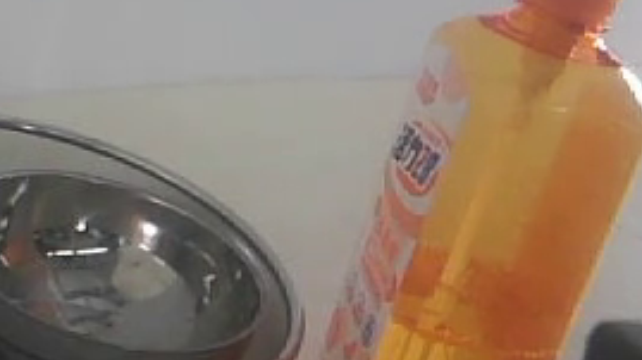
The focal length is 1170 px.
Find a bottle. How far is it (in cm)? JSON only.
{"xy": [526, 127], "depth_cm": 43.0}
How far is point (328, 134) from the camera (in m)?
0.910
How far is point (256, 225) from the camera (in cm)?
71.7
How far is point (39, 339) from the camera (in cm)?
41.8
